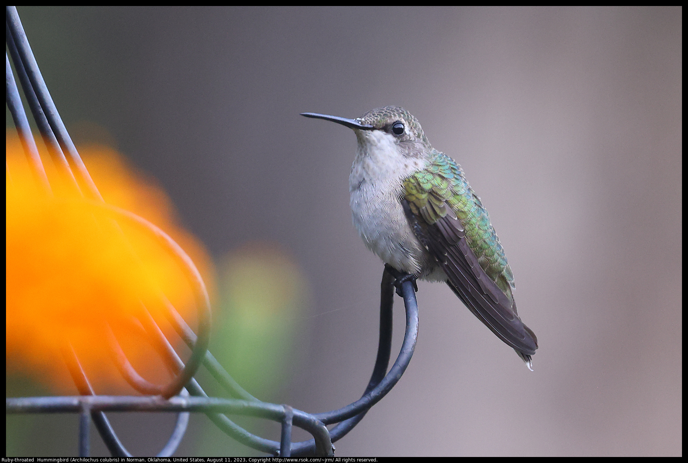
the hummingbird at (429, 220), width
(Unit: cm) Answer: It's about 3 centimeters across.
